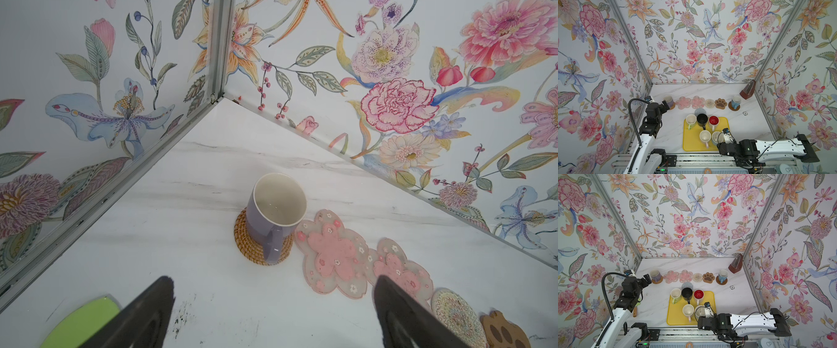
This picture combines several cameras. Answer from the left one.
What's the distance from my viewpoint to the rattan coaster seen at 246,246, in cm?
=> About 34.2 cm.
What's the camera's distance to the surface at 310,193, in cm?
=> It's about 46.1 cm away.
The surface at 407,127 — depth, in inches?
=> It's 20.5 in away.
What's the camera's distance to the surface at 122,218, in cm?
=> Its depth is about 31.0 cm.
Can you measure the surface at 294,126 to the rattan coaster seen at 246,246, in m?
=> Straight line: 0.373 m.
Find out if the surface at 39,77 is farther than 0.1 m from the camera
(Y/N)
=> Y
